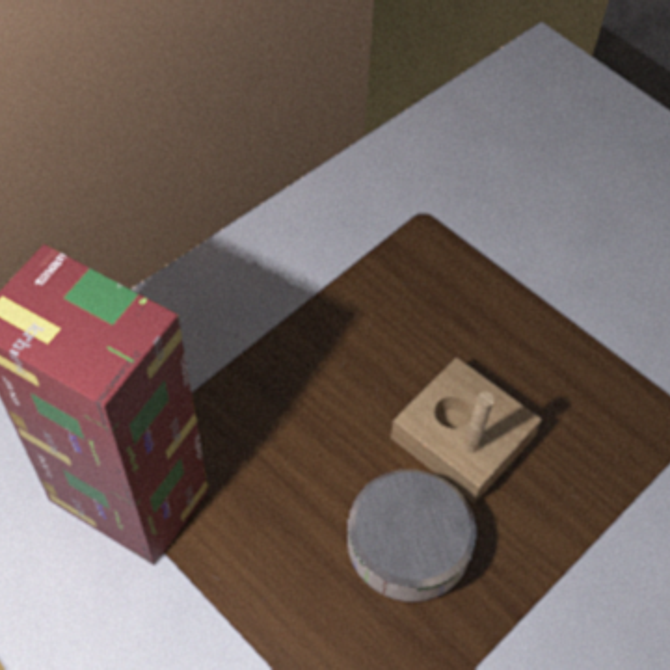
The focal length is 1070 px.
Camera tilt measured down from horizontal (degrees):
57 deg
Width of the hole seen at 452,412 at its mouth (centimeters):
2.6 cm
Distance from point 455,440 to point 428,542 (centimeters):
8.4 cm
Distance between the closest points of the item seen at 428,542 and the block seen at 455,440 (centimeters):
1.3 cm
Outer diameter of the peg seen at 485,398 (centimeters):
1.1 cm
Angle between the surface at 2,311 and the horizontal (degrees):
0 deg
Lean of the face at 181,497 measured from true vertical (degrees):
0 deg
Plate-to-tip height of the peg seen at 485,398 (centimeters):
6.9 cm
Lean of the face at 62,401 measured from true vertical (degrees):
0 deg
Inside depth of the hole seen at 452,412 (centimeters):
1.9 cm
